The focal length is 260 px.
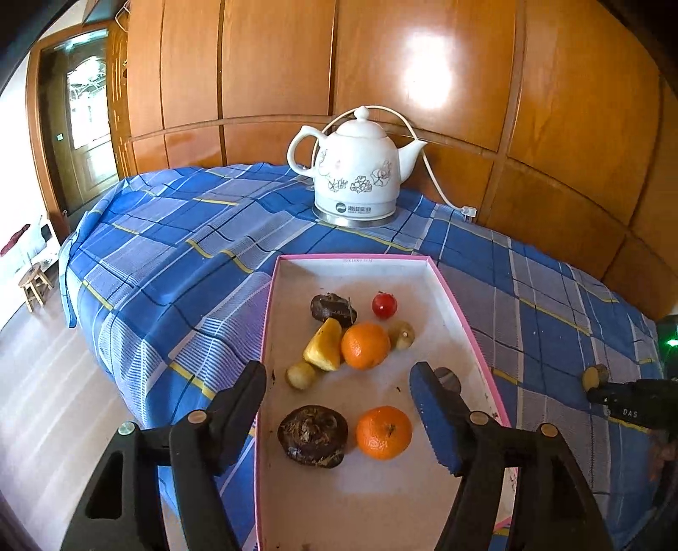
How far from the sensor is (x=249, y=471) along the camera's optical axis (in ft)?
0.51

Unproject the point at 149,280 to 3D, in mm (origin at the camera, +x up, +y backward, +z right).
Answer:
(20, -279, -247)

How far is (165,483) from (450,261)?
419 millimetres

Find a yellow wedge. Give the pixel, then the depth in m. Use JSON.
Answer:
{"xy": [324, 350], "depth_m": 0.198}

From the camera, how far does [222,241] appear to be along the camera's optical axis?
0.36 meters

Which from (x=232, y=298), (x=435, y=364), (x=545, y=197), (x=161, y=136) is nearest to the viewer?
(x=435, y=364)

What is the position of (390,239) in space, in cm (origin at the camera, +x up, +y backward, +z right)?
(8.7, -38.9, 8.3)

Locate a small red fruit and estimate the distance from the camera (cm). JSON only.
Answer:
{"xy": [384, 304], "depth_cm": 25.6}

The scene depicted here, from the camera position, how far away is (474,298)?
0.30 m

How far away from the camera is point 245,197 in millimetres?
497

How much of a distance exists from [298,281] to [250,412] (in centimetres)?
22.3

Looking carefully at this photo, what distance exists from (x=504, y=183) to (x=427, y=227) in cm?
21.8

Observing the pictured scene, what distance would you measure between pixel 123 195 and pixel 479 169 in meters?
0.92

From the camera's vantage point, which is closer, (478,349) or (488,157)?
(478,349)

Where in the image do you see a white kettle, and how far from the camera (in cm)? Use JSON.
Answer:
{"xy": [355, 178], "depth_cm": 36.1}

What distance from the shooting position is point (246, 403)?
8.4 centimetres

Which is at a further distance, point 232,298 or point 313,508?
point 232,298

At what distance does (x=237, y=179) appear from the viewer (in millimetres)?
597

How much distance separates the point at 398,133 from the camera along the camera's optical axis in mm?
467

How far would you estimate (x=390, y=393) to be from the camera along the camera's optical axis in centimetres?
20.5
